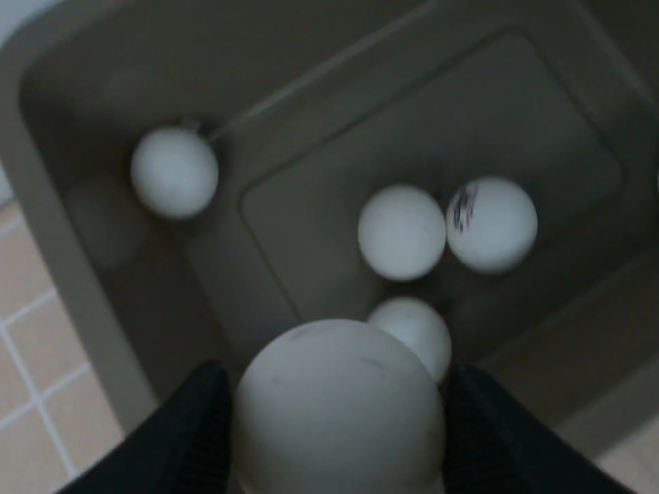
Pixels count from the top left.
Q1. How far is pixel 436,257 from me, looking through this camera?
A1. 27.1 cm

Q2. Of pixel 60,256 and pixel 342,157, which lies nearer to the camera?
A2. pixel 60,256

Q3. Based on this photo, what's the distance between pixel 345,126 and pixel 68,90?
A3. 13.2 cm

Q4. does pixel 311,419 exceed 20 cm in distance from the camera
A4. no

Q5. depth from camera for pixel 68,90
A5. 24.1 cm

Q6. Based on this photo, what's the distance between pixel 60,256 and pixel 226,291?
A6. 9.7 cm

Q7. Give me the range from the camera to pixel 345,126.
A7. 31.5 cm

